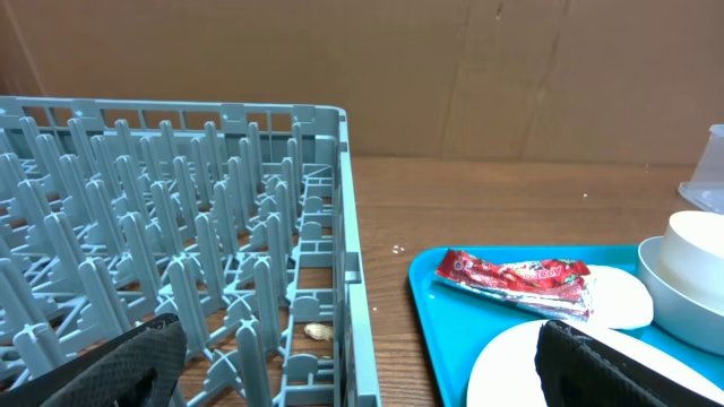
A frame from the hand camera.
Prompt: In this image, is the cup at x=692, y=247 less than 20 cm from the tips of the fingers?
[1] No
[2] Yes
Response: [1]

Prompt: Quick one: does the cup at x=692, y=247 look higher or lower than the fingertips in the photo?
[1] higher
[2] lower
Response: [1]

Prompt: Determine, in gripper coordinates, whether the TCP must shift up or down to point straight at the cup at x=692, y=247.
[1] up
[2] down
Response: [2]

